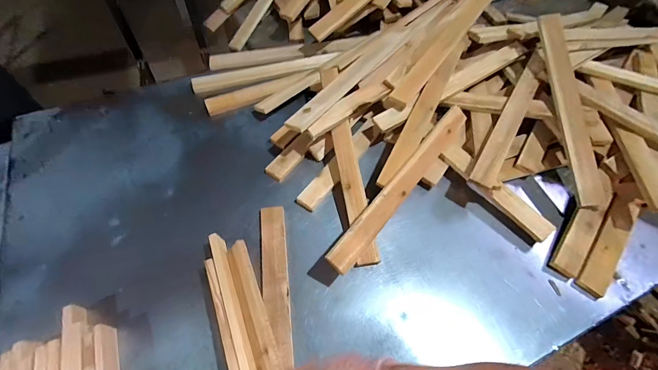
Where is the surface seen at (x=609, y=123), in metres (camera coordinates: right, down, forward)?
(0.698, -0.153, 0.787)

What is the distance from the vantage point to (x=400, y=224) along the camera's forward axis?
706 millimetres

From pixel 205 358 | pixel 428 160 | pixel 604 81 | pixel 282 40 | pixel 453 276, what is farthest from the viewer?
pixel 282 40

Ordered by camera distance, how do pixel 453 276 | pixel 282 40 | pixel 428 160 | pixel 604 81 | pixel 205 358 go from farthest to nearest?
pixel 282 40
pixel 604 81
pixel 428 160
pixel 453 276
pixel 205 358

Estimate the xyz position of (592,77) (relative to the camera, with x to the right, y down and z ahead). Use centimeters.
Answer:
(74.7, -30.4, 89.6)

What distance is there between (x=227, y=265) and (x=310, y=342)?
0.21 meters

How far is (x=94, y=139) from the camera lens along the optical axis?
806 mm

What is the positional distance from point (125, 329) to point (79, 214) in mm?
285

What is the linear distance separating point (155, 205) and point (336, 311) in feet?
1.52

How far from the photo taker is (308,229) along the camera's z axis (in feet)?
2.29

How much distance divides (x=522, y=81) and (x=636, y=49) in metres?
0.58

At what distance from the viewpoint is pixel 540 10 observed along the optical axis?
1317mm

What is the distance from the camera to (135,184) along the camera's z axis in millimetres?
738

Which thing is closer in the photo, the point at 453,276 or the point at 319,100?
the point at 453,276

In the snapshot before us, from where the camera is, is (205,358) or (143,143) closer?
(205,358)

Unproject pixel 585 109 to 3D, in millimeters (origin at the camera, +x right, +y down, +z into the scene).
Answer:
(620, -182, 766)

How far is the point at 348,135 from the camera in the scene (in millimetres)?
753

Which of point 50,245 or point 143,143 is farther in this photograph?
point 143,143

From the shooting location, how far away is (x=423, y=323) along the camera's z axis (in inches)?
23.79

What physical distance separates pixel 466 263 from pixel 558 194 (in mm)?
338

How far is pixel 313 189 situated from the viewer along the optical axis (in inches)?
28.66

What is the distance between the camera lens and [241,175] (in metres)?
0.77
